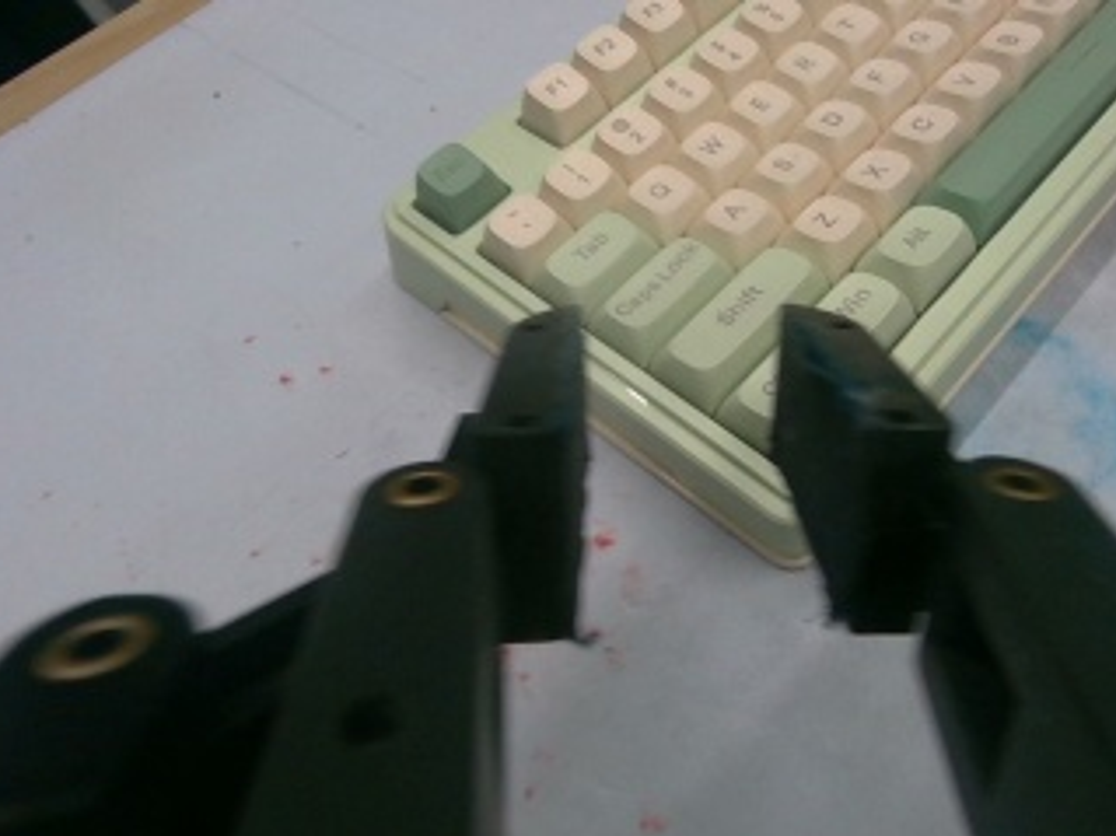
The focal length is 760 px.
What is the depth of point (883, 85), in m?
0.188
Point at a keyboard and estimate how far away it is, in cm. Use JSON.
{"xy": [858, 159], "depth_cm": 17.9}
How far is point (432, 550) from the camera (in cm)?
7.0
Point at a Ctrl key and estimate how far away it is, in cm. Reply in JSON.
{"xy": [456, 183], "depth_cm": 18.8}
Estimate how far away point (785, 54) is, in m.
0.200
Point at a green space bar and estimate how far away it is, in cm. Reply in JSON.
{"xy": [1009, 159], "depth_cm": 17.1}
